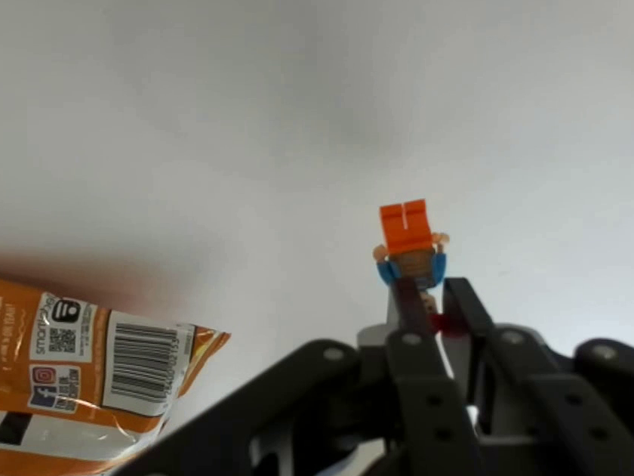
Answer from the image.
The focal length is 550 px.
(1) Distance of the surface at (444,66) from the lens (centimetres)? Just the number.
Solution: 17.0
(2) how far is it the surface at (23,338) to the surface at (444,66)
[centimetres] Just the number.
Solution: 17.5
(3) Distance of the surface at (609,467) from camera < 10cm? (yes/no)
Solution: yes
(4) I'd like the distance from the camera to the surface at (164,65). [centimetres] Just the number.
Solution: 16.4
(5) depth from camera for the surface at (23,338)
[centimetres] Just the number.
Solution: 20.5
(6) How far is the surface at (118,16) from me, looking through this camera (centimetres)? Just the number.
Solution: 15.3
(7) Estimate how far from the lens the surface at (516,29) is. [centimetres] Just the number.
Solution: 16.3
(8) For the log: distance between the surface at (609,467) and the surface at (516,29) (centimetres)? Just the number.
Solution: 12.9
